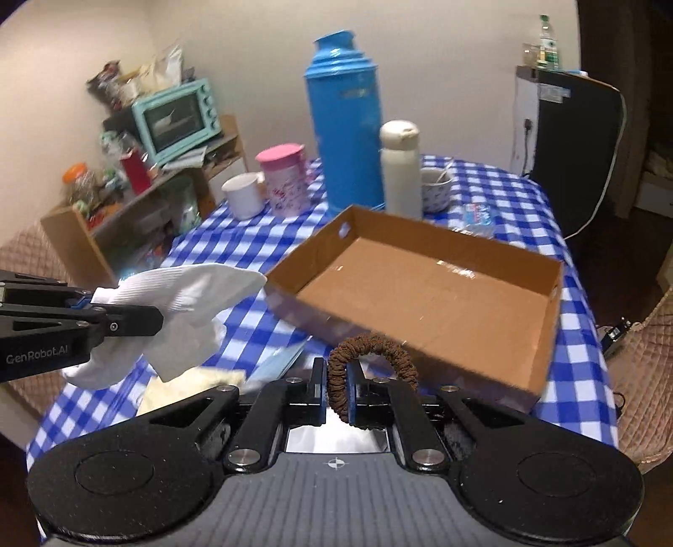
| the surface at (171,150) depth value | 105.2 cm |
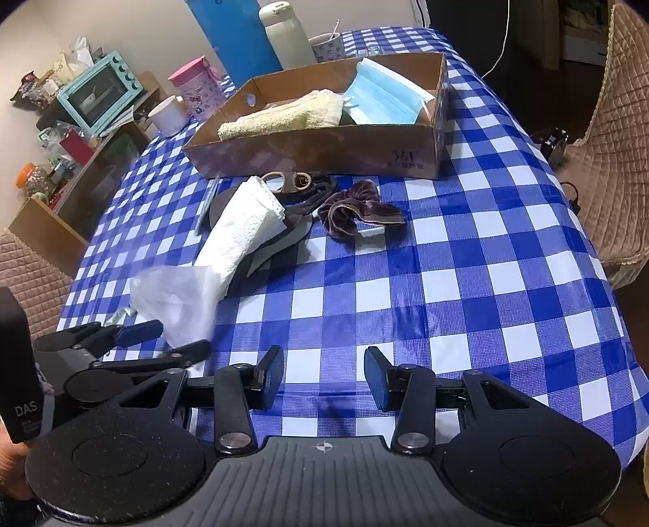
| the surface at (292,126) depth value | 31.4 cm |
